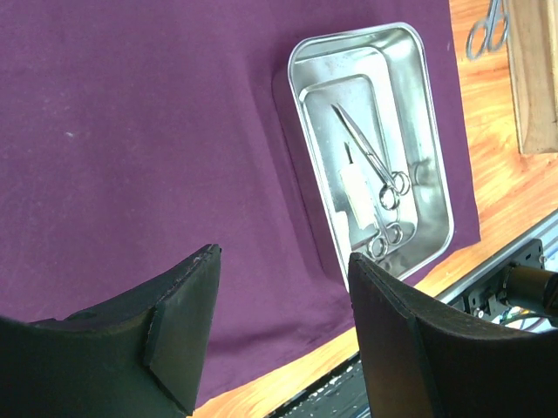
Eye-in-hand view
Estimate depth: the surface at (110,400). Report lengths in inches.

2.5 inches.

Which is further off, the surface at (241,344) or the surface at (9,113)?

The surface at (241,344).

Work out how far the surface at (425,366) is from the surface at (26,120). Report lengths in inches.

10.4 inches.

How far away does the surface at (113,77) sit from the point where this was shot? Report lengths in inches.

9.5 inches.

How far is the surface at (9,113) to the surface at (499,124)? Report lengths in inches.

21.8 inches.

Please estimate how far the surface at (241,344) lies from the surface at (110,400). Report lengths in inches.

10.0 inches.

